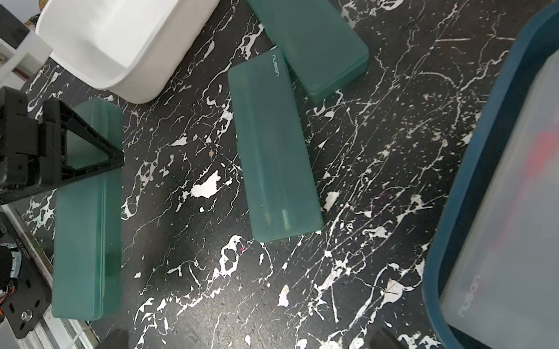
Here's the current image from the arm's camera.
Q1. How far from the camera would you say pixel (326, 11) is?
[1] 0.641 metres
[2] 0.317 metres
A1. [2]

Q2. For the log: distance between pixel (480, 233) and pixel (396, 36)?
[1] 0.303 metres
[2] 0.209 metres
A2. [2]

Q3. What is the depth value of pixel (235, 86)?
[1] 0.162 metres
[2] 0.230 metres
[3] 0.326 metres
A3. [3]

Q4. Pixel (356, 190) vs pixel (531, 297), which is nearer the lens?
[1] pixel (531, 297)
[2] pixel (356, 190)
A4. [1]

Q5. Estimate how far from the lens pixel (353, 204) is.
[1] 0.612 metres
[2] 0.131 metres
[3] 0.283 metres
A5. [3]

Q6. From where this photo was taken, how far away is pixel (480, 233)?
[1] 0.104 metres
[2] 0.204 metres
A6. [2]

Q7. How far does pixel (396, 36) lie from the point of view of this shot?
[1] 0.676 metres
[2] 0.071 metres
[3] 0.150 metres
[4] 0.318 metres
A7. [4]

